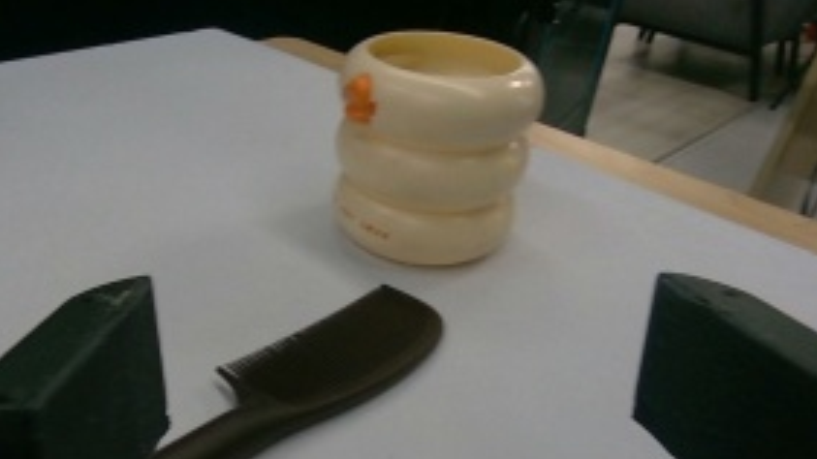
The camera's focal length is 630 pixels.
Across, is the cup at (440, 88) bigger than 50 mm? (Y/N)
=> Y.
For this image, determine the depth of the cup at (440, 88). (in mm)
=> Around 278 mm.
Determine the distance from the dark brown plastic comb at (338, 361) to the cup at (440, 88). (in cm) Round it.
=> Around 13 cm.
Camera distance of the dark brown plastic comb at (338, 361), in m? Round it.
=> Around 0.27 m.
